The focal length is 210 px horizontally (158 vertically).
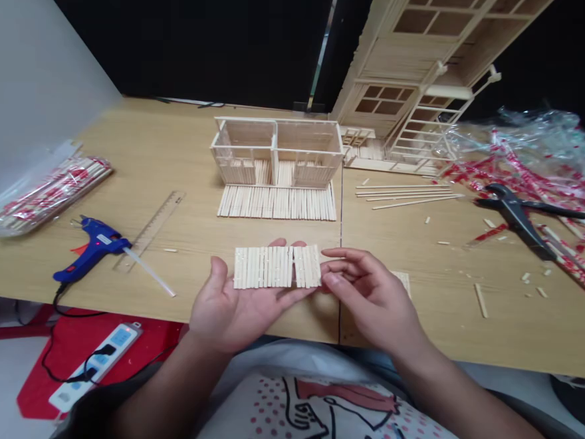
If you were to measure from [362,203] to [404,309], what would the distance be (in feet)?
0.868

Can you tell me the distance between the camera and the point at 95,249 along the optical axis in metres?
0.296

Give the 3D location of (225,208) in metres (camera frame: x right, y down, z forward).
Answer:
(-0.123, -0.026, 0.373)

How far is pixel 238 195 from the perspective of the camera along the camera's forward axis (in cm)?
39.1

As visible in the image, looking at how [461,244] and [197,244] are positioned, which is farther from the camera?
[461,244]

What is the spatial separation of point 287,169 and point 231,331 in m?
0.360

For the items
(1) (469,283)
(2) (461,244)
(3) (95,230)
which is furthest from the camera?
(2) (461,244)

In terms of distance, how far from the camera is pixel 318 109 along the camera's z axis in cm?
54.3

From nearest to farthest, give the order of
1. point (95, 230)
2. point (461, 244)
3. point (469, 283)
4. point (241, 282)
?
1. point (241, 282)
2. point (95, 230)
3. point (469, 283)
4. point (461, 244)

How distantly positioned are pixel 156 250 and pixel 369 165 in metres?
0.465

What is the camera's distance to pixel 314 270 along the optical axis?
240 mm

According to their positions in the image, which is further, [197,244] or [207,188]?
[207,188]

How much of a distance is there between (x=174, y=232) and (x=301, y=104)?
0.506m

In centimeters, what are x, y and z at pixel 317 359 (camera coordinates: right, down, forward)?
(3.5, 27.7, 32.2)

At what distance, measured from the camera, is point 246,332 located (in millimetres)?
218

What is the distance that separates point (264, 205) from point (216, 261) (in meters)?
0.181

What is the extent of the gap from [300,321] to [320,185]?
29.3cm

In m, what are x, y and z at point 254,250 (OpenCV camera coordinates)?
(-0.046, 0.049, 0.247)

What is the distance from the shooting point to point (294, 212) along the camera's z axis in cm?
38.3

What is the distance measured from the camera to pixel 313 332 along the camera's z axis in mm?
287

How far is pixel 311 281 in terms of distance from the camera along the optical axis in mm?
238

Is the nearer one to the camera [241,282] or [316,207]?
[241,282]

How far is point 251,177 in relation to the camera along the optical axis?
376 millimetres
